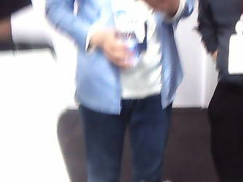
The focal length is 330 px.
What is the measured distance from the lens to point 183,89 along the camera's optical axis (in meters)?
3.53

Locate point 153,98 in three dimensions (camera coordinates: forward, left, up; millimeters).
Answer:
(1183, -114, -25)

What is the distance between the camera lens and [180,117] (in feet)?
10.80

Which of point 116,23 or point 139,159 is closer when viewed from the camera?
point 116,23

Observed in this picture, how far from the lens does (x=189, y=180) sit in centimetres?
202.6

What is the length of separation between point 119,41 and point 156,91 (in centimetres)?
26.2

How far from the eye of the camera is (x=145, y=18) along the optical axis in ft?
3.54

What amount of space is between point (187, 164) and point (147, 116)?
1.20 m

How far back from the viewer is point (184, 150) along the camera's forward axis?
2520 mm

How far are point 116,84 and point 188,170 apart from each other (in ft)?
4.22

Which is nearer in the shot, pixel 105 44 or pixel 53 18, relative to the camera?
pixel 105 44

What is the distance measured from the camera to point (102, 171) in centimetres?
121.1

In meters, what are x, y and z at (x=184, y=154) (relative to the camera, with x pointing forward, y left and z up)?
(2.428, -0.470, -0.476)

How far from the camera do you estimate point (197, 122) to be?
10.302ft

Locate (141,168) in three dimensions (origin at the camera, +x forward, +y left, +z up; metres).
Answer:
(1.259, -0.077, -0.298)

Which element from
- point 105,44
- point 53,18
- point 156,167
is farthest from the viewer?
point 156,167

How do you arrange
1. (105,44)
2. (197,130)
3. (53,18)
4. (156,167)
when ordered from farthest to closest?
(197,130), (156,167), (53,18), (105,44)

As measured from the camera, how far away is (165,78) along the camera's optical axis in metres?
1.16

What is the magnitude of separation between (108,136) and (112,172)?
0.15 metres

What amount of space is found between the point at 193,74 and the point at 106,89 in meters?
2.45

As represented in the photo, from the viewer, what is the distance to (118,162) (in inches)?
48.63

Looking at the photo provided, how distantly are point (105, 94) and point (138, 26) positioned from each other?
0.25 metres
